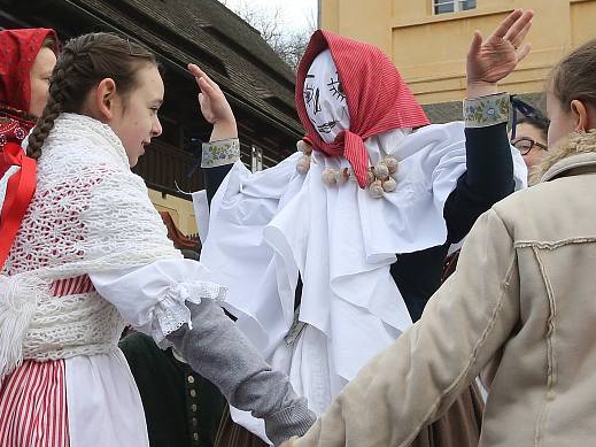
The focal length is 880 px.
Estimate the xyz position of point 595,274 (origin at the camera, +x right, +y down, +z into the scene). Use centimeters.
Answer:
(54, 9, 156)

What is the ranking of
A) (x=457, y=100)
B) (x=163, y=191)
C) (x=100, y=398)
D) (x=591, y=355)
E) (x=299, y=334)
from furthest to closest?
(x=163, y=191)
(x=457, y=100)
(x=299, y=334)
(x=100, y=398)
(x=591, y=355)

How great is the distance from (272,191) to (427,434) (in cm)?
96

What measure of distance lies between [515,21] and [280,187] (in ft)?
3.13

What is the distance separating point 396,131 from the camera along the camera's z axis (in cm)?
270

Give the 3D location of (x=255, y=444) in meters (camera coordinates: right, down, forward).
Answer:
(-0.11, 0.60, 2.39)

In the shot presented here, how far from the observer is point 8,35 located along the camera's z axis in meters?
3.01

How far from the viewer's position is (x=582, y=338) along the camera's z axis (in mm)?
1543

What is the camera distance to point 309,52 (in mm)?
2876

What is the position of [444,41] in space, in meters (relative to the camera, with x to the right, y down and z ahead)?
(1.97, -2.44, 11.81)

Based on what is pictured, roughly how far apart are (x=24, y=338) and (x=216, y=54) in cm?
1676

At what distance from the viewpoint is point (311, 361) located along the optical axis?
2.42 metres

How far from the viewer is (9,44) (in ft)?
9.79

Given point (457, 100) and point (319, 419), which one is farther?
point (457, 100)

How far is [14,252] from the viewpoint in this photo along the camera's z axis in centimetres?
208

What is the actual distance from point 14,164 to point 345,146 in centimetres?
97

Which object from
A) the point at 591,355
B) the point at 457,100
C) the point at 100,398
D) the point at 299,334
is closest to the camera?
the point at 591,355

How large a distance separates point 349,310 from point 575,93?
0.89 meters

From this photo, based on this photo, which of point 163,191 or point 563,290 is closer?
point 563,290

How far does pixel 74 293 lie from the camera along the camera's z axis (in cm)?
205

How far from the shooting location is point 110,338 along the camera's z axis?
6.95 feet

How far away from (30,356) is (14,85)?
4.11 feet
